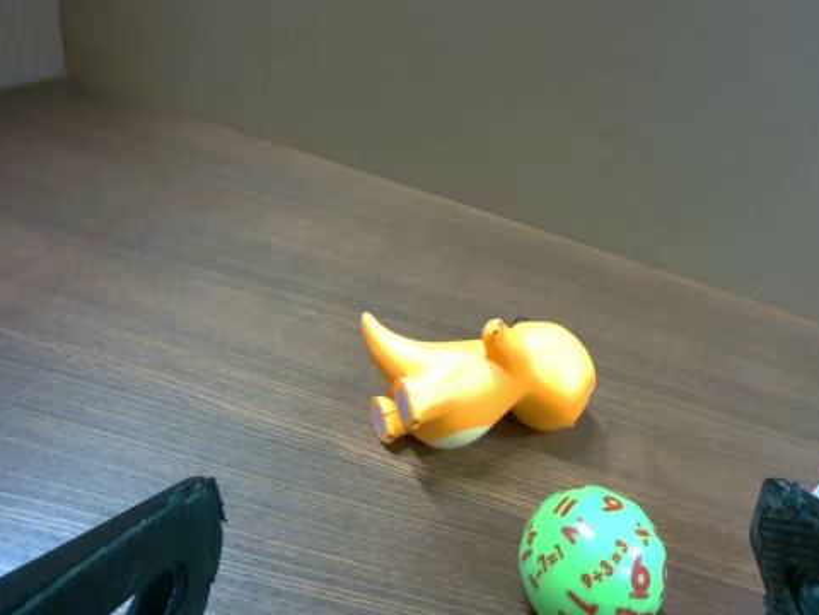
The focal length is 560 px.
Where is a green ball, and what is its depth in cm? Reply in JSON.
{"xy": [594, 564], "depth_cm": 22.4}
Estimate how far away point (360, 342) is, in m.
0.387
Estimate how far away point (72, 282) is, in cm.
35.4
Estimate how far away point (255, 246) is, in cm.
44.7
